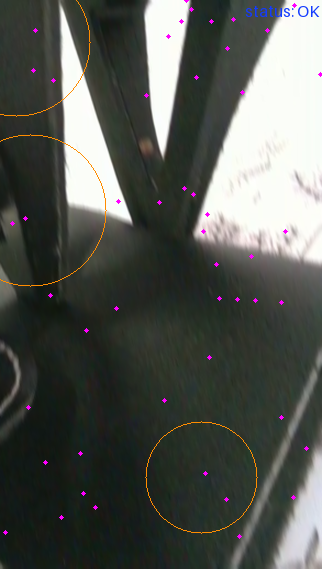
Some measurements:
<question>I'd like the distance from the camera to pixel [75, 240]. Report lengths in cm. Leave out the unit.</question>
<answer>11</answer>
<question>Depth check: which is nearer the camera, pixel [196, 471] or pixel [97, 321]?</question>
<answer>pixel [196, 471]</answer>
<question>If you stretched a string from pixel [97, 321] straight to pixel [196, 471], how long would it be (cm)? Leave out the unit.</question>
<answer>3</answer>
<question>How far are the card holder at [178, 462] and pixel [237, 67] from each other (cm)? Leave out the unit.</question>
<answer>7</answer>
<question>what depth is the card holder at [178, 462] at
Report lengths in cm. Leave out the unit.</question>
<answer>7</answer>
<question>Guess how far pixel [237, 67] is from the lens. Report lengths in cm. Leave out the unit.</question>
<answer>9</answer>
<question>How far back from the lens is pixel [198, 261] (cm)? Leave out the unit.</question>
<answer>10</answer>
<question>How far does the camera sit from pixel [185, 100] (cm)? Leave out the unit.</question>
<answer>9</answer>
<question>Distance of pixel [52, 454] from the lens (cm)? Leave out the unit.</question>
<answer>7</answer>
